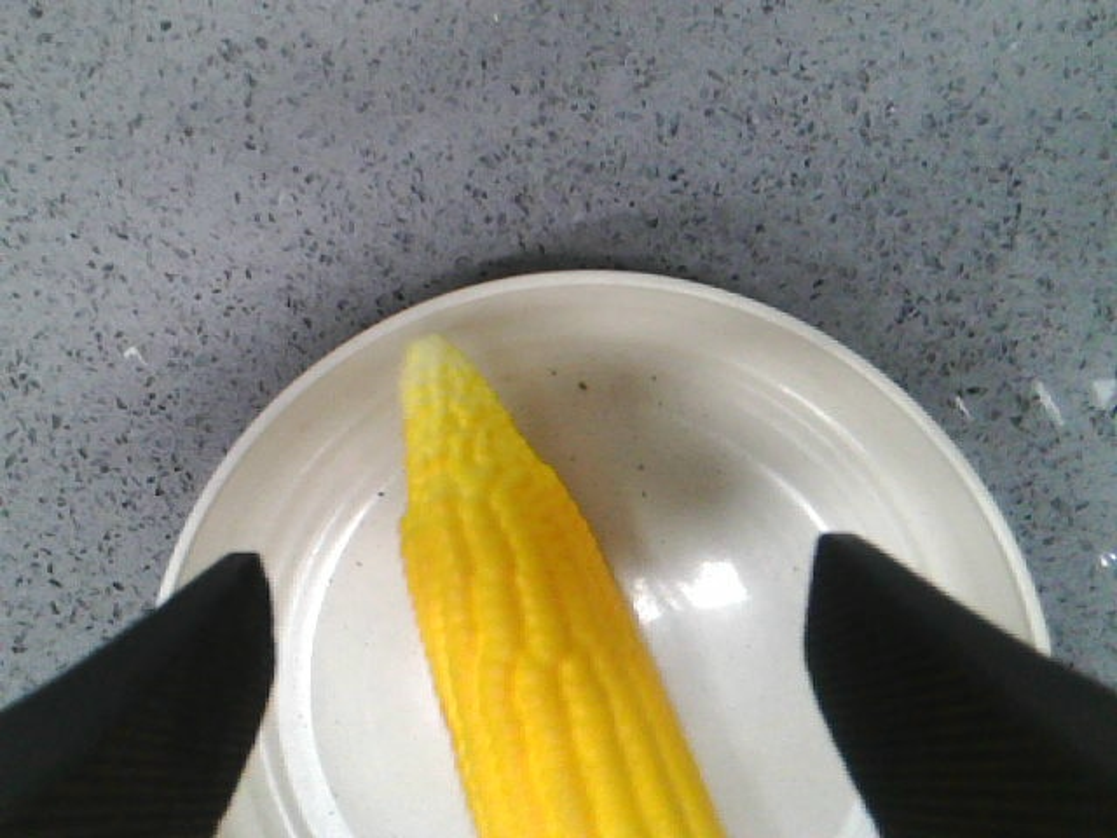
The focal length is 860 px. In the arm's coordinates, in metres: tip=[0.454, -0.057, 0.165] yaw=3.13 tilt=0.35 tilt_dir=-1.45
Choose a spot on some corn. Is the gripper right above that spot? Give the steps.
Corn: at (555, 707)
Going straight down, the gripper lands at: (541, 539)
Offset right in the image ~ 0.003 m
Offset up in the image ~ -0.026 m
Image right, in the arm's axes = (cos(yaw), sin(yaw)) = (cos(3.13), sin(3.13)) = (-1.000, 0.012)
Image up, in the arm's axes = (-sin(yaw), cos(yaw)) = (-0.012, -1.000)
Move = offset right * image right + offset up * image up = 0.003 * (-1.000, 0.012) + (-0.026) * (-0.012, -1.000) = (-0.003, 0.026) m
Target = tip + move = (0.454, -0.057) + (-0.003, 0.026) = (0.451, -0.031) m
Distance to move = sqrt((-0.003)**2 + 0.026**2) = 0.026 m
Lined up (within 0.02 m)? 0.026 >= 0.02, so no
